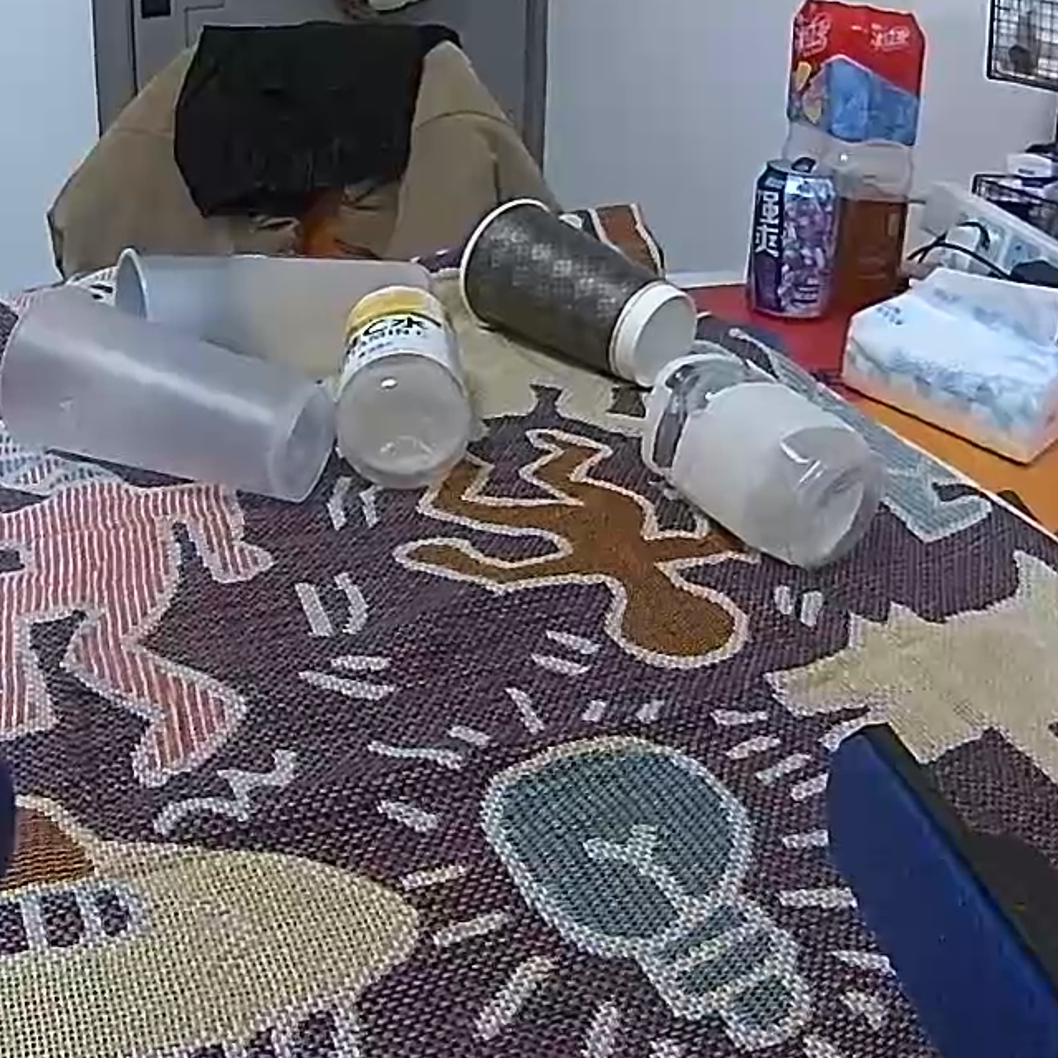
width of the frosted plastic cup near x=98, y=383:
6.6 centimetres
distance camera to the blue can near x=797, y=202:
68.4 centimetres
